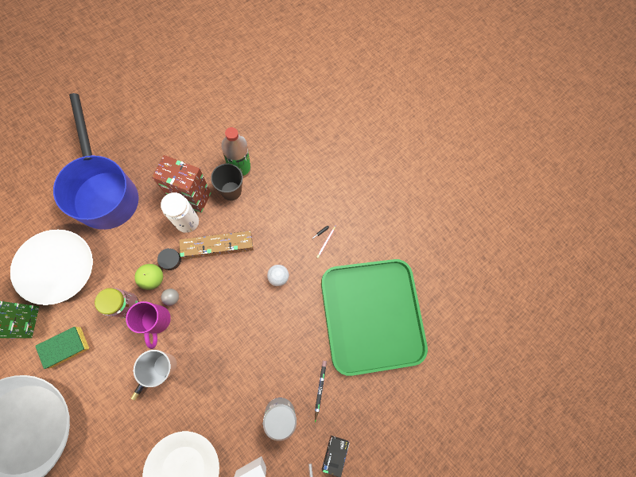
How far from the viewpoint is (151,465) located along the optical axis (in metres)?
0.868

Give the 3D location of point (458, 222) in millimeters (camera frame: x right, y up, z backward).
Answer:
(413, 48, -1117)

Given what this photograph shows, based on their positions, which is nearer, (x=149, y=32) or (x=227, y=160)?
(x=227, y=160)

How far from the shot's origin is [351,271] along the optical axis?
3.424 ft

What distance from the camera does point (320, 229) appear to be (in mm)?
1069

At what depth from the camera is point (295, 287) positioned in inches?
40.16

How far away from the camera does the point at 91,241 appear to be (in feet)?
3.274

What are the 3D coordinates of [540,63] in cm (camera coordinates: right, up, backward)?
(76.0, 60.0, -129.9)

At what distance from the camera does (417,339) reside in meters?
1.014

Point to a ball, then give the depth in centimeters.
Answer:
[277, 275], 96.7 centimeters

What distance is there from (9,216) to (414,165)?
112.3 cm

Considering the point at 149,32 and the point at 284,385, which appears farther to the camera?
the point at 149,32

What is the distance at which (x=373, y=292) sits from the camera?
1034mm

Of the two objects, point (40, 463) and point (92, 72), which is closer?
point (40, 463)

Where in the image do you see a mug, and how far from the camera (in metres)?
[146,319], 0.958 metres

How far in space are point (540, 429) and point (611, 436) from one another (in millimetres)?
199

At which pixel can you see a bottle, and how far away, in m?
(236, 151), 0.941 m

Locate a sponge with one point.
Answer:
(62, 347)

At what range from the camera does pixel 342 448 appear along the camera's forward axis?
0.910m

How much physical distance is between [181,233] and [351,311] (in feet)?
1.654

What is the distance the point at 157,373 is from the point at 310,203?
59.0 centimetres
